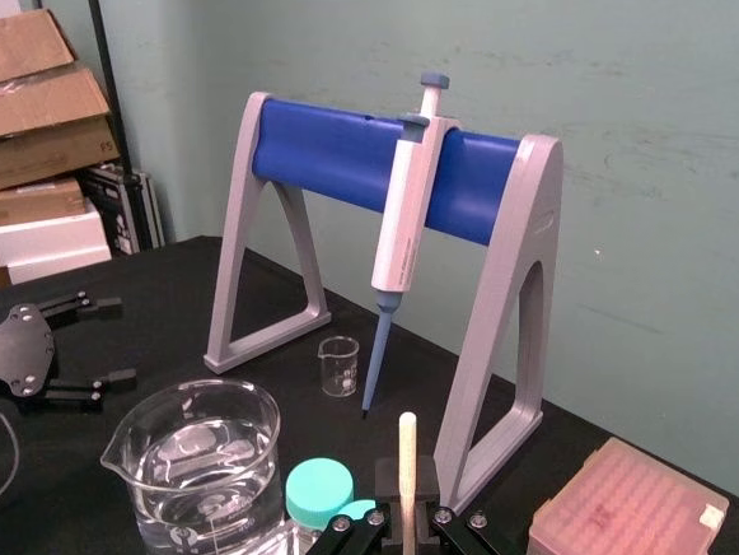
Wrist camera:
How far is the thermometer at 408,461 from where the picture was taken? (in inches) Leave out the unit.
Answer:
5.9
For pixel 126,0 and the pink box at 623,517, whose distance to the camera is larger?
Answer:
pixel 126,0
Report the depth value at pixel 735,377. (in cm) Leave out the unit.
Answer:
61.8
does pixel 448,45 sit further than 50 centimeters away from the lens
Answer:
yep
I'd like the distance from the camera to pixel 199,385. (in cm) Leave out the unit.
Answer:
32.6
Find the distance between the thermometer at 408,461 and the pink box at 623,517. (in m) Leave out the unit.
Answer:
0.246
